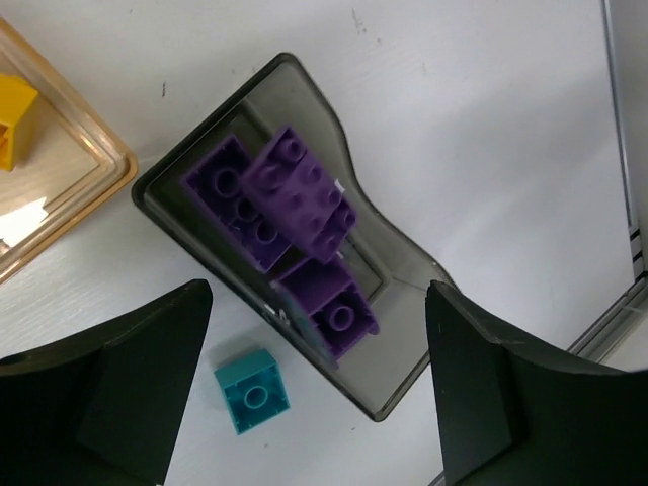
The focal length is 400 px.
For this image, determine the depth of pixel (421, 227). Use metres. About 0.274 m
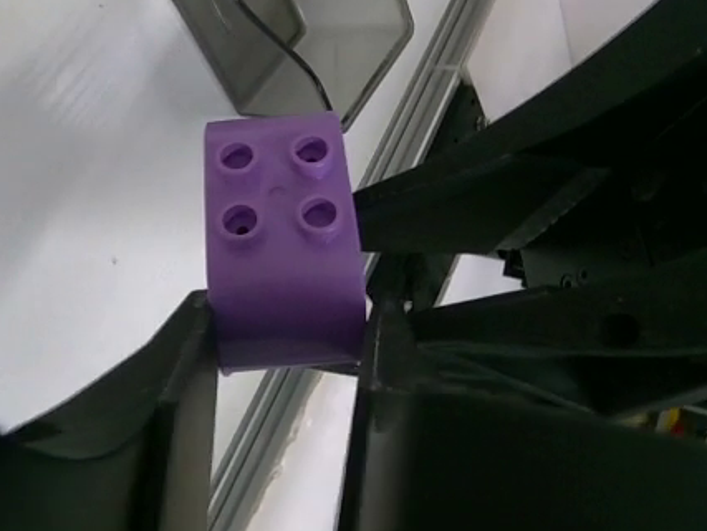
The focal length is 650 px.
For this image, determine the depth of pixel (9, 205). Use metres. About 0.229 m
